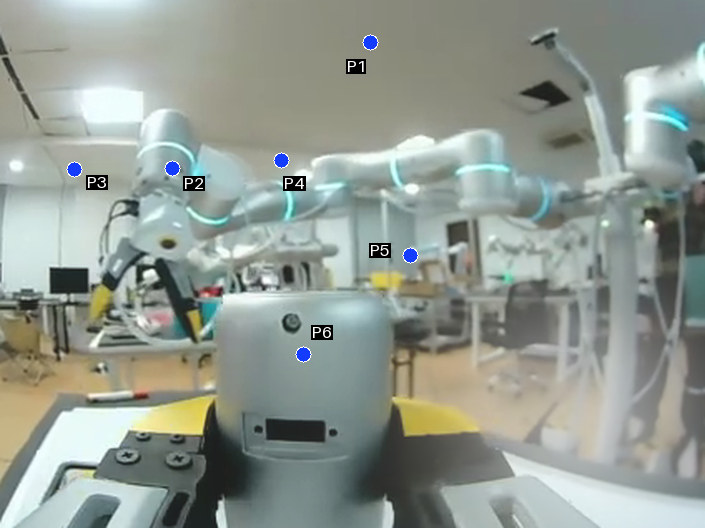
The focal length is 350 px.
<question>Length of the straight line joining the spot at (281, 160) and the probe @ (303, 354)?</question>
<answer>about 460cm</answer>
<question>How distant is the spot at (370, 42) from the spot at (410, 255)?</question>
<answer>about 366cm</answer>
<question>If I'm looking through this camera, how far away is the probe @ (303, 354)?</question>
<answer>about 8cm</answer>
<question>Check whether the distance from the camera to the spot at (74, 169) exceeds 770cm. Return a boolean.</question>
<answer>false</answer>
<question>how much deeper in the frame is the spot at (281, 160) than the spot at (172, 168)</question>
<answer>about 393cm</answer>
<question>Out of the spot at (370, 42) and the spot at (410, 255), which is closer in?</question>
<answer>the spot at (370, 42)</answer>
